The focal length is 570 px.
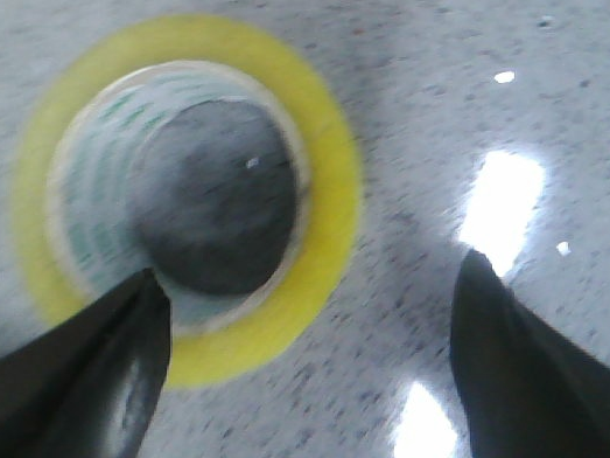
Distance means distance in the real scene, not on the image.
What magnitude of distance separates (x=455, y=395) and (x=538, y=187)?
3.17 inches

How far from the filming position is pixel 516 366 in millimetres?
89

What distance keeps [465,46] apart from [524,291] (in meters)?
0.091

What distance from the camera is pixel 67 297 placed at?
0.594 feet

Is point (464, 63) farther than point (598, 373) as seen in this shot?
Yes

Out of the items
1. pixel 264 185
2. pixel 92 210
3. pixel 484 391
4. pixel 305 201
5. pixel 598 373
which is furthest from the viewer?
pixel 264 185

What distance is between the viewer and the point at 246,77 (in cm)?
17.1

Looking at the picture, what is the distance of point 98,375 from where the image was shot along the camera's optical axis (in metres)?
0.085

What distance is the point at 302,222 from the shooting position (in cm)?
16.9

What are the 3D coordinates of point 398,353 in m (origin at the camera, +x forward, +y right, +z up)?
(0.214, 0.034, -0.046)

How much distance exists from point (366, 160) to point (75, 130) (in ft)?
0.330

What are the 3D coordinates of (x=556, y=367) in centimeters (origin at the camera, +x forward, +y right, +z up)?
(8.0, 3.5, -1.9)

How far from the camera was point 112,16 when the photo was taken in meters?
0.228

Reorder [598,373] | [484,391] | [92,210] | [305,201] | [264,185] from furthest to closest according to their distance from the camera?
1. [264,185]
2. [92,210]
3. [305,201]
4. [484,391]
5. [598,373]

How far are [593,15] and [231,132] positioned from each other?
0.455 ft

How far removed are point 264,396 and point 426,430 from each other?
61mm

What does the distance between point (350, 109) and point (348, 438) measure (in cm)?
12.2

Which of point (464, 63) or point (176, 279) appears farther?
point (176, 279)

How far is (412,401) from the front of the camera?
0.701ft

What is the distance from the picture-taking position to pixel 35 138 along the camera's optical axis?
0.183 meters

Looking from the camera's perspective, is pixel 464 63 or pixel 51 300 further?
pixel 464 63

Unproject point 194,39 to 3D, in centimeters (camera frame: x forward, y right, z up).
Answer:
(17.4, -3.4, 5.8)

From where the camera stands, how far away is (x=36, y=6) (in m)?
0.233
